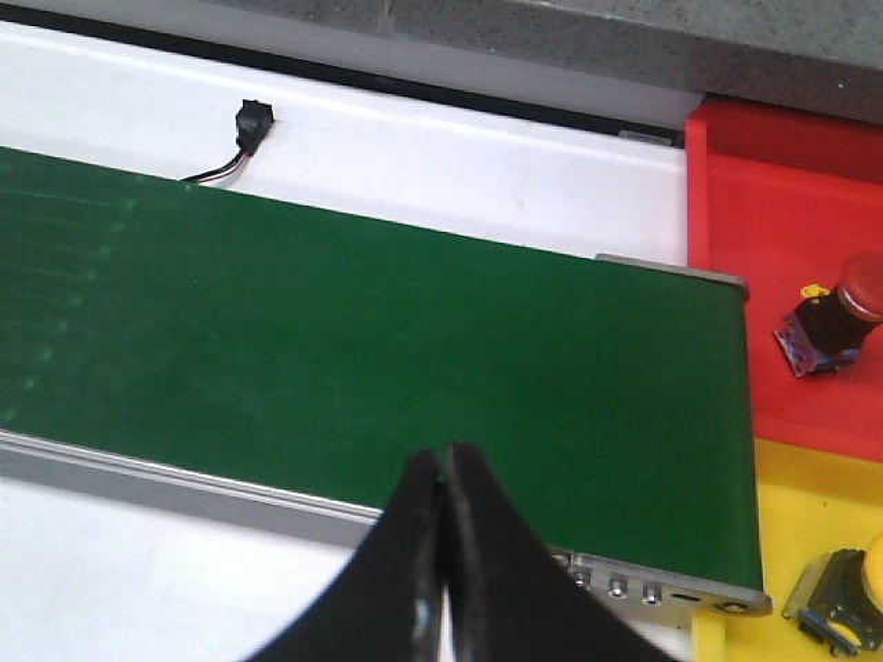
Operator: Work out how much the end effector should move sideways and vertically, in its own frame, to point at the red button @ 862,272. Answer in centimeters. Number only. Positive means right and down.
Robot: 20.9, 3.0
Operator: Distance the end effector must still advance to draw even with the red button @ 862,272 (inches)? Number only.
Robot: 9.2
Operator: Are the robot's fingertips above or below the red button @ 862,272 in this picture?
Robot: below
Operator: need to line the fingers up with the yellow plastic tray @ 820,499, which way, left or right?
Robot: right
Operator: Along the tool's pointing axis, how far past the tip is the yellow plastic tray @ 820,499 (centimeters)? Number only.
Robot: 20.5
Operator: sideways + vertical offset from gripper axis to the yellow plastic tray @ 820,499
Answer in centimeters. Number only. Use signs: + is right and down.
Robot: 19.6, 14.5
